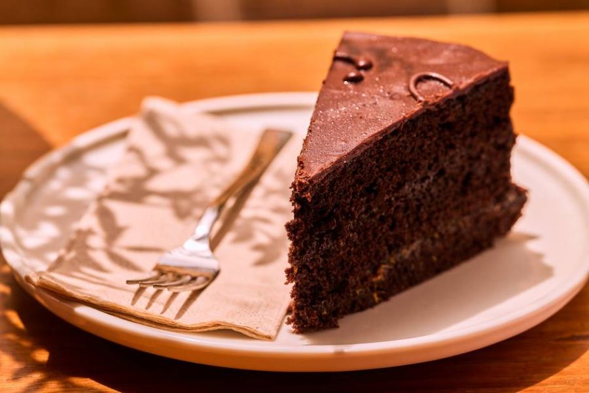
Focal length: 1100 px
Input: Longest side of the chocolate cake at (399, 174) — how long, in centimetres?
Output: Approx. 12.9 cm
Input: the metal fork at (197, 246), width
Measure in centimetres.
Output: Approx. 2.0 cm
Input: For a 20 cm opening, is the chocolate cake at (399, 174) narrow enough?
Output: Yes
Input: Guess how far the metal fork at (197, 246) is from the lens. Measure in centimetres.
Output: Approx. 43.3 cm
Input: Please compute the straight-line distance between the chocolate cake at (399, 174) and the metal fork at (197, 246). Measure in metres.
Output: Approx. 0.084 m
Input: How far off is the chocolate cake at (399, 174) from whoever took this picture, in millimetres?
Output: Approx. 428 mm
